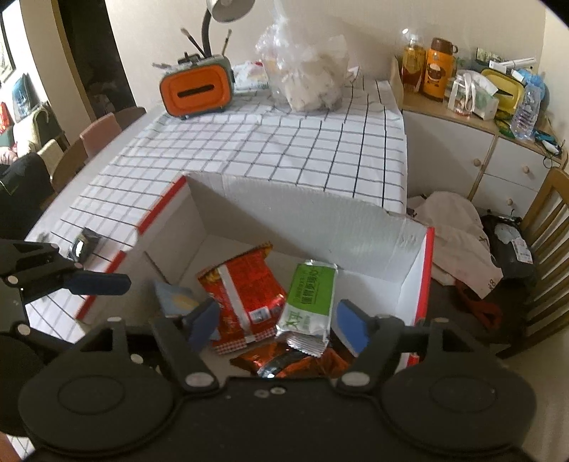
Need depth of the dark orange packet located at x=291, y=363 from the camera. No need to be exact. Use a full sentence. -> In camera coordinates, the dark orange packet located at x=291, y=363 has a depth of 8 inches.
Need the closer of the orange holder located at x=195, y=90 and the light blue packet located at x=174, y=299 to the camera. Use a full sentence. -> In the depth comparison of the orange holder located at x=195, y=90 and the light blue packet located at x=174, y=299, the closer one is the light blue packet.
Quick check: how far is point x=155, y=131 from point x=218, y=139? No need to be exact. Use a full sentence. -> Point x=218, y=139 lies at a distance from point x=155, y=131 of about 9 inches.
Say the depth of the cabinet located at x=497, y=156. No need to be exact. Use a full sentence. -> The cabinet located at x=497, y=156 has a depth from the camera of 21 inches.
